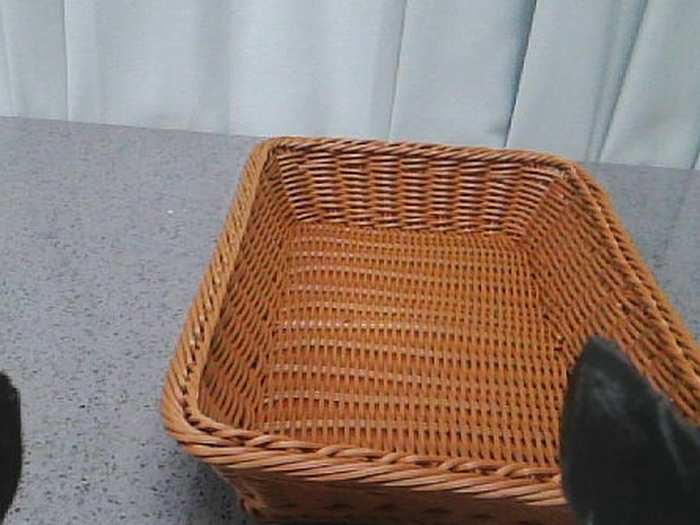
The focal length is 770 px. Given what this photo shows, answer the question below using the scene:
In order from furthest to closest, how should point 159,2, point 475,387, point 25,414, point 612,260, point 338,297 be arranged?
1. point 159,2
2. point 338,297
3. point 612,260
4. point 475,387
5. point 25,414

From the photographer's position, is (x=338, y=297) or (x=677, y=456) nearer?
(x=677, y=456)

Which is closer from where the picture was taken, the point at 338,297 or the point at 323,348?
the point at 323,348

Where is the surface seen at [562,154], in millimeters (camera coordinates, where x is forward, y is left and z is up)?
(776, -210, 107)

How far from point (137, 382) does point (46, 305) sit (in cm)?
9.9

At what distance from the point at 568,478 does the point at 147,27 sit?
0.69 metres

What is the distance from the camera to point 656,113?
0.76 meters

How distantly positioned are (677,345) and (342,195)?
0.890ft

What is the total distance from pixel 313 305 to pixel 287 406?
0.10m

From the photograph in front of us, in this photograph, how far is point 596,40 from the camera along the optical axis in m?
0.71

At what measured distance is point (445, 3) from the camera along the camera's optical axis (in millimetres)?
698

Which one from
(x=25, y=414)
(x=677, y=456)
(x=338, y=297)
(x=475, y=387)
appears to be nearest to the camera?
(x=677, y=456)

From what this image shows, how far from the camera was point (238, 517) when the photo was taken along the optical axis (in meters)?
0.34

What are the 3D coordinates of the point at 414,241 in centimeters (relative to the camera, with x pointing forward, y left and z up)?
(56.9, -4.7, 1.6)

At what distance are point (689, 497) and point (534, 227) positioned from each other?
502 millimetres

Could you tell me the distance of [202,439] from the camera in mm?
290

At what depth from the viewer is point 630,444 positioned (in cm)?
8.7

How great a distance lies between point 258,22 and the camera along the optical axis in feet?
2.35

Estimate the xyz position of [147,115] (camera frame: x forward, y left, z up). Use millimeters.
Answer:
(753, 201, 145)

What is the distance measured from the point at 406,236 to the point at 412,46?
23.1cm

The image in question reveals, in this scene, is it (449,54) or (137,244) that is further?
(449,54)

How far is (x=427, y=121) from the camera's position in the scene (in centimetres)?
75.9

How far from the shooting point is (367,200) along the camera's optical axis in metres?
0.58
